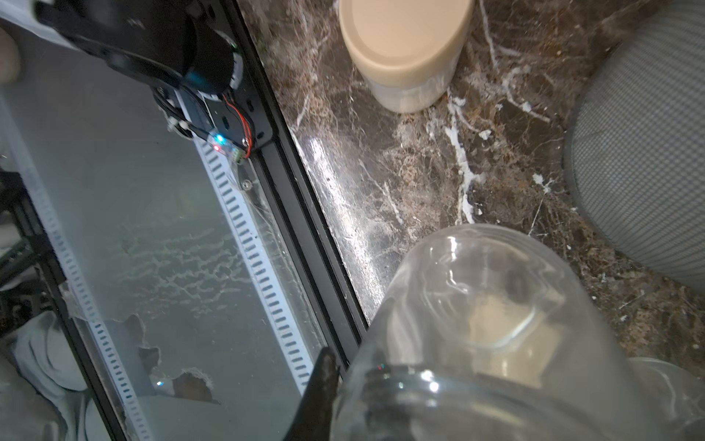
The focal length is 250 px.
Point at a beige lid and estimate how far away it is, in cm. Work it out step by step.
Pixel: (405, 37)
Edge pixels: (345, 43), (463, 43)
Size in pixels = 463 - 345 = 118 px
True size ≈ 7.2 cm
Distance from the camera = focal length × true size / size in pixels = 250 × 7.2 / 118 = 15.3 cm
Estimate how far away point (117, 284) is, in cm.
41.3
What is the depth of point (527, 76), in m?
0.227
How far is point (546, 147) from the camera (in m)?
0.231
